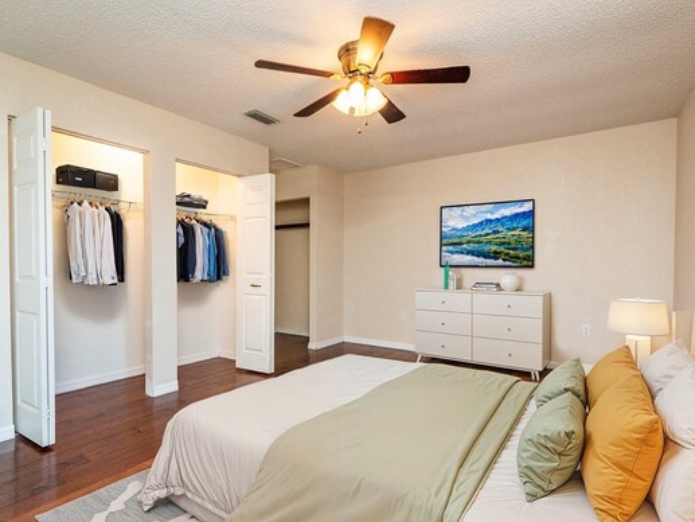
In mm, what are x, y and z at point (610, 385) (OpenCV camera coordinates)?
(1021, 489, 1534)

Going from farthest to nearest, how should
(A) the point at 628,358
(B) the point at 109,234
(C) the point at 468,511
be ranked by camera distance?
(B) the point at 109,234 > (A) the point at 628,358 > (C) the point at 468,511

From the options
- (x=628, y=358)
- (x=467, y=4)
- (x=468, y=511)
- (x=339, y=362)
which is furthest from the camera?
(x=339, y=362)

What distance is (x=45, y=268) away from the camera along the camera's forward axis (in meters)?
2.36

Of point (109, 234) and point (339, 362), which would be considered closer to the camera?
point (339, 362)

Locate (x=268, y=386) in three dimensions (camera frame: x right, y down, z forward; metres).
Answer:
(-0.44, 0.70, 2.12)

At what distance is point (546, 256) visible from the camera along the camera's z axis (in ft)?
14.5

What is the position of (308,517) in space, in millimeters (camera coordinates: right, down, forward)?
(-134, 872, 1278)

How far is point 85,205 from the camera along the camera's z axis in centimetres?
345

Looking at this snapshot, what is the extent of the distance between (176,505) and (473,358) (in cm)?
333

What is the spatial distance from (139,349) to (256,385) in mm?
2545

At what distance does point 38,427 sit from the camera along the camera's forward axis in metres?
2.37

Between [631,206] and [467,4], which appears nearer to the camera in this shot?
[467,4]

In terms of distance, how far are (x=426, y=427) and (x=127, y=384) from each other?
3264mm

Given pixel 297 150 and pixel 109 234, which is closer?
pixel 109 234

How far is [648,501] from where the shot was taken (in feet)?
3.77

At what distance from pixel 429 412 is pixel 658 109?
355 centimetres

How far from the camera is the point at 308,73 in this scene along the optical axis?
230cm

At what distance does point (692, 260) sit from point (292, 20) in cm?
328

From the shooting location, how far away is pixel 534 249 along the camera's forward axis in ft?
14.7

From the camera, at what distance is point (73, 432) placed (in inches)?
102

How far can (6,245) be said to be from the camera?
2514 mm

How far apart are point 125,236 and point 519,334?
163 inches
